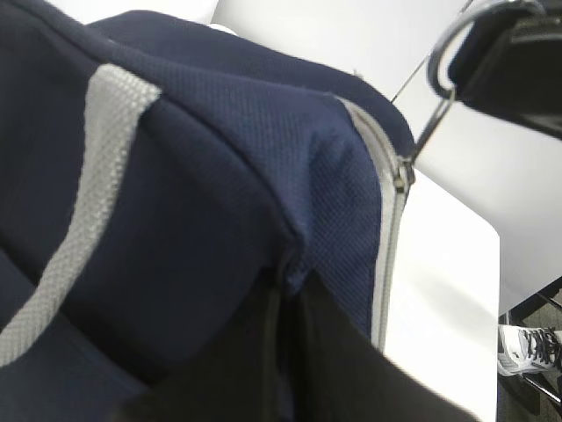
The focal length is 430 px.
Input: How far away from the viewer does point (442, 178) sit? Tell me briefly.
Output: I'd say 0.735 m.
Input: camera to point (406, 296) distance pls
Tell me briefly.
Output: Point (406, 296) sits about 0.470 m away.
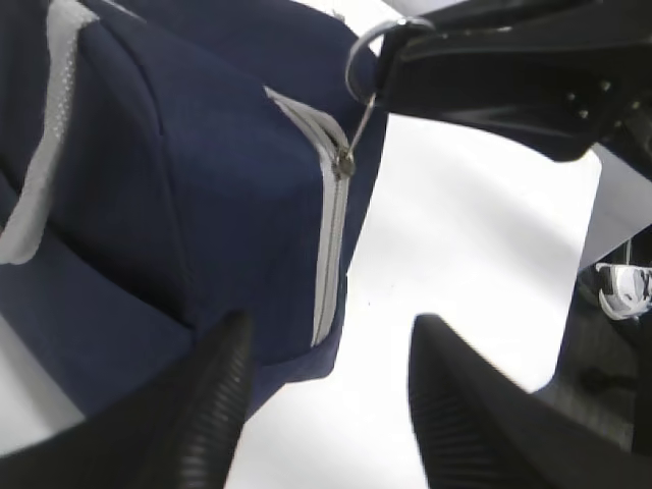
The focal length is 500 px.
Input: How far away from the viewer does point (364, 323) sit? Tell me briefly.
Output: I'd say 0.413 m.
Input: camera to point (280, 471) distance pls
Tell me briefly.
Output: Point (280, 471) sits about 0.327 m away.
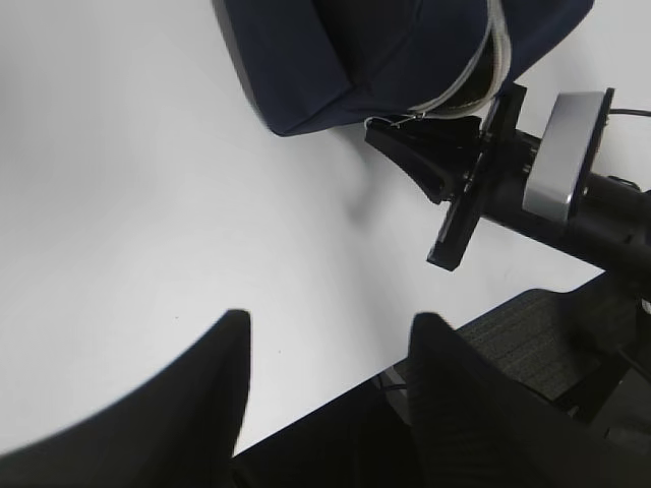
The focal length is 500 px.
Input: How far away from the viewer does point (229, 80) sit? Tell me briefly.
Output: I'd say 0.373 m.
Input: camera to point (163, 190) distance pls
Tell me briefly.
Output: Point (163, 190) sits about 0.353 m away.
